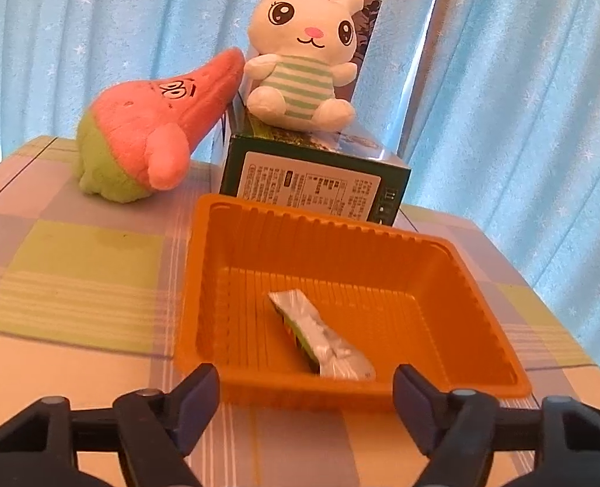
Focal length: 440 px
1. camera to the surface at (559, 128) distance pls
(A) 135 centimeters (B) 74 centimeters (C) 452 centimeters (D) 247 centimeters
B
2. What distance separates the surface at (161, 365) from the camera?
(A) 53 centimeters (B) 31 centimeters (C) 19 centimeters
B
3. Who is nearer to the camera, the surface at (522, 163) or the surface at (7, 163)?
(A) the surface at (7, 163) (B) the surface at (522, 163)
A
4. How far into the scene is the surface at (317, 176), counting from the camera?
(A) 47 centimeters (B) 75 centimeters (C) 121 centimeters (D) 195 centimeters
A
5. Please identify which of the surface at (111, 70) and the surface at (509, 255) is nearest the camera.
(A) the surface at (111, 70) (B) the surface at (509, 255)
A
